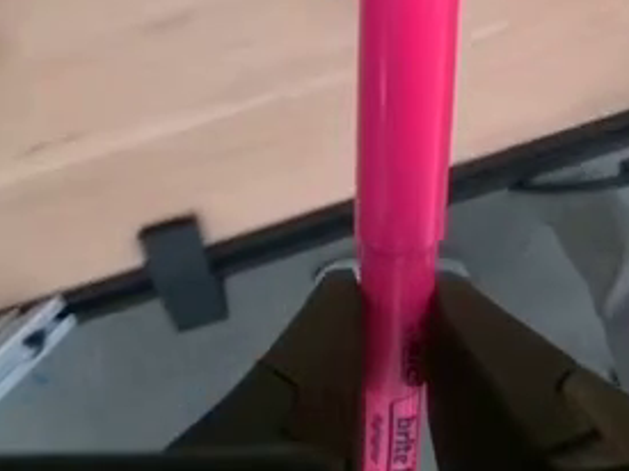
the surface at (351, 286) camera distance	9.9cm
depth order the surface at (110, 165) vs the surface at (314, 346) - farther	the surface at (110, 165)
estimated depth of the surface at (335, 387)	7.1cm
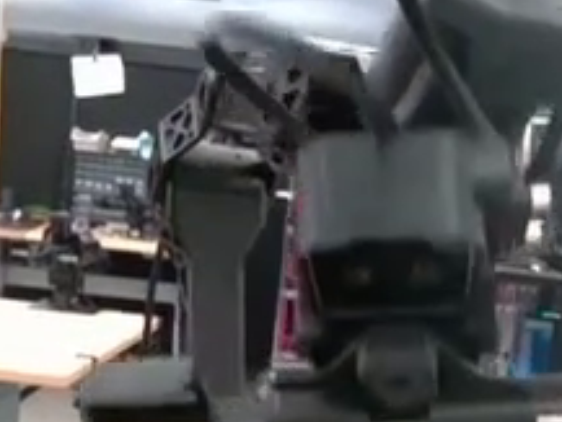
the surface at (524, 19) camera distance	24.5cm
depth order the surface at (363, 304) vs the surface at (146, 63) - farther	the surface at (146, 63)
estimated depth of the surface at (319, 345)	24.0cm
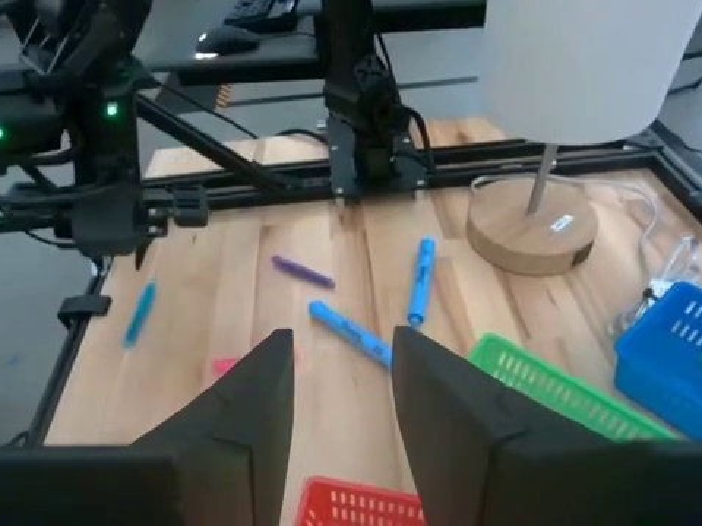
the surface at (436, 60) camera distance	300.7cm
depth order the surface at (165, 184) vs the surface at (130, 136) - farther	the surface at (165, 184)
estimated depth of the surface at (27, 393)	138.6cm
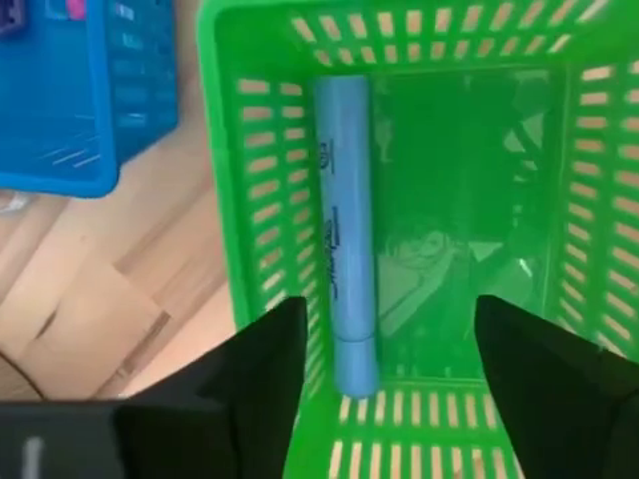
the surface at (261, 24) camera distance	10.5cm
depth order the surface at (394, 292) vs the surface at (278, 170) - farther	the surface at (394, 292)
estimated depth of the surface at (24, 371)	22.2cm
